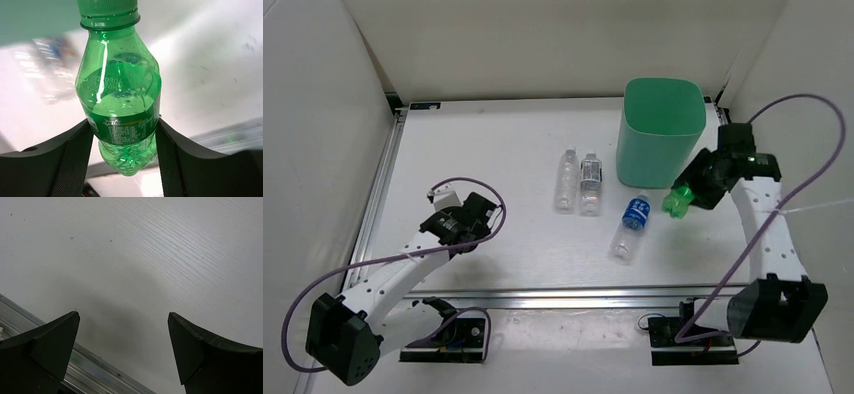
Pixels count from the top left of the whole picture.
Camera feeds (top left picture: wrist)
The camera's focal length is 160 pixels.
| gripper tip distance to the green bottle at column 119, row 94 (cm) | 7 |
